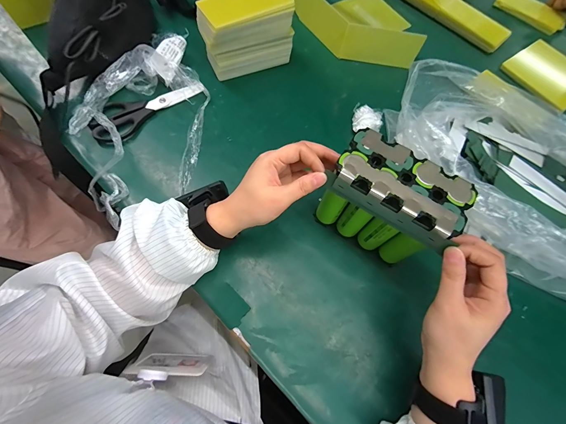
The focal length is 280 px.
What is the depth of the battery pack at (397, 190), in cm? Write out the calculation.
Opposite edges: (328, 173), (466, 218)
Actual size across the view ≈ 18.1 cm
Size in pixels = √((466 - 328)² + (218 - 173)²) = 145 px
Depth = focal length × actual size / size in pixels = 280 × 18.1 / 145 = 35.0 cm
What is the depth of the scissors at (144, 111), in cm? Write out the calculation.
Opposite edges: (91, 120), (194, 96)
Actual size across the view ≈ 18.0 cm
Size in pixels = √((194 - 91)² + (120 - 96)²) = 106 px
Depth = focal length × actual size / size in pixels = 280 × 18.0 / 106 = 47.5 cm
